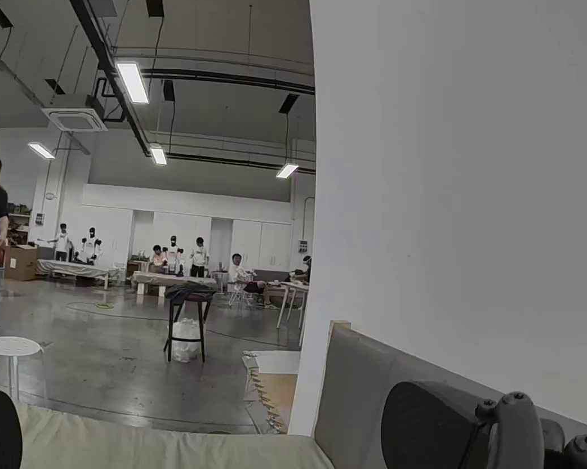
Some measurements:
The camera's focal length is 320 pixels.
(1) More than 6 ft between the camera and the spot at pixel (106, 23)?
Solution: Yep.
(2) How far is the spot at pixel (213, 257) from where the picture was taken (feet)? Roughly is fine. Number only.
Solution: 26
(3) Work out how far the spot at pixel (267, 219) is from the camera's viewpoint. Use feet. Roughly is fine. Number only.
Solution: 27
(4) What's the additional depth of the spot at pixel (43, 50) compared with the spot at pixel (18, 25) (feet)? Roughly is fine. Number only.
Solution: 3
